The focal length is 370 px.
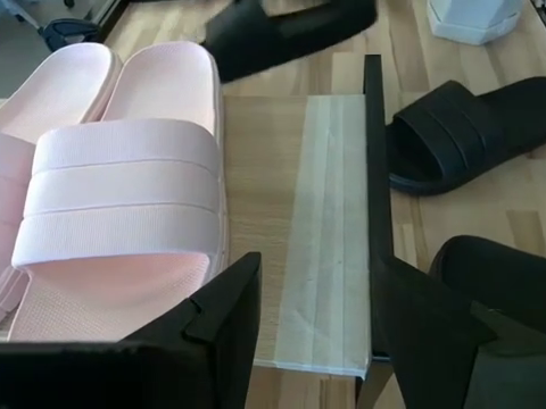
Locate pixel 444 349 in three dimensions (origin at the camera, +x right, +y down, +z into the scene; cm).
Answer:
(3.1, 2.7, 6.5)

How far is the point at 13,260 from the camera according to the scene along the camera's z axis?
179 millimetres

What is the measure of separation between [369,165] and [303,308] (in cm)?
8.4

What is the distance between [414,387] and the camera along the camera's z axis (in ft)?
0.253

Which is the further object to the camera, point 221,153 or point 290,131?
point 290,131

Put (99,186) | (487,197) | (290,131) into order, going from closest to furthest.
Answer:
1. (99,186)
2. (290,131)
3. (487,197)

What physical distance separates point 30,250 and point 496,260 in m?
0.329

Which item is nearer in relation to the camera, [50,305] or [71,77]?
[50,305]

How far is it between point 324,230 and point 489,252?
0.610ft

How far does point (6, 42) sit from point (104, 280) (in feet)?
10.503

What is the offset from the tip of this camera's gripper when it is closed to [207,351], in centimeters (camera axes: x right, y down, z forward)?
(-2.5, 0.2, -5.4)

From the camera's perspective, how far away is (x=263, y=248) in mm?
210

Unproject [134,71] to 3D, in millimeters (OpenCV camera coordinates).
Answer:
(-107, -104, 291)

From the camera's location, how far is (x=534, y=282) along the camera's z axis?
0.951 ft

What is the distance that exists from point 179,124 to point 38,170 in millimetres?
75

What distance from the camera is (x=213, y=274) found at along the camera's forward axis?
0.605 ft

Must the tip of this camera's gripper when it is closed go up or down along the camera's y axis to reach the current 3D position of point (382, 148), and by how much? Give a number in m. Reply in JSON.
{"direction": "up", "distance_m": 0.052}

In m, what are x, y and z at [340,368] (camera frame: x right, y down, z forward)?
(0.031, 0.076, 0.167)

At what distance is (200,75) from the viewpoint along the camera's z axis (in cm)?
27.1

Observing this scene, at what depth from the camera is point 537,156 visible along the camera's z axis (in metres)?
0.397

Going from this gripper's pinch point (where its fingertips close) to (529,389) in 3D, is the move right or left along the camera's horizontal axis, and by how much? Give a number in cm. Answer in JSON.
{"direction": "right", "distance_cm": 1.8}

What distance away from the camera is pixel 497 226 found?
13.96 inches

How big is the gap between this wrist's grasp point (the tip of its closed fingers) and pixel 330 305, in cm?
8.1

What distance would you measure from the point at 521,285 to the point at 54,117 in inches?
15.22

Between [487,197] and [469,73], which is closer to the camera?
[487,197]

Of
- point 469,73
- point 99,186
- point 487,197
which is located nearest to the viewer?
point 99,186

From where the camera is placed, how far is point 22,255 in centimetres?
17.8
